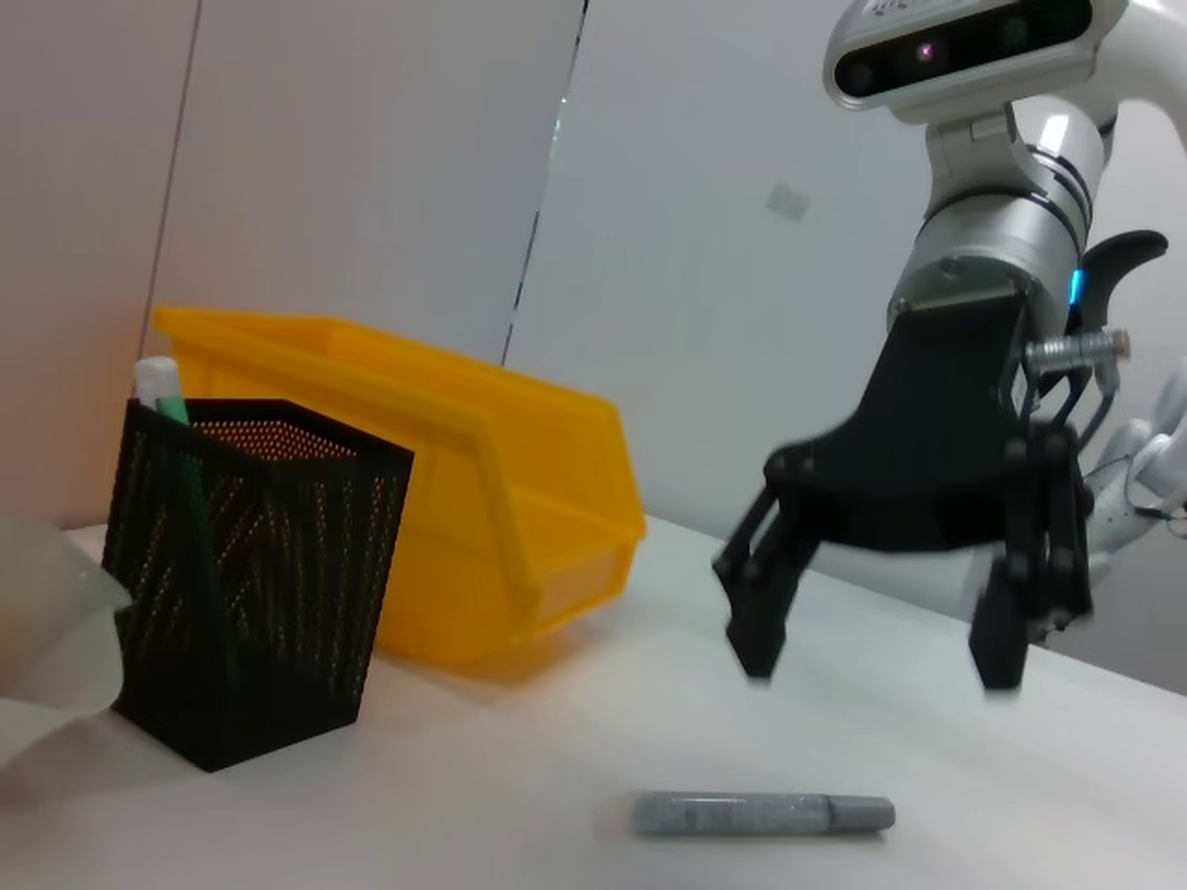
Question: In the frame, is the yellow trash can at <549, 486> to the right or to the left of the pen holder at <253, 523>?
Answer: right

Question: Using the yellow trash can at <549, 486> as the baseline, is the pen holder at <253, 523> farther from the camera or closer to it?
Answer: closer

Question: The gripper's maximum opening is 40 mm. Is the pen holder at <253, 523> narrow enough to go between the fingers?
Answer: no

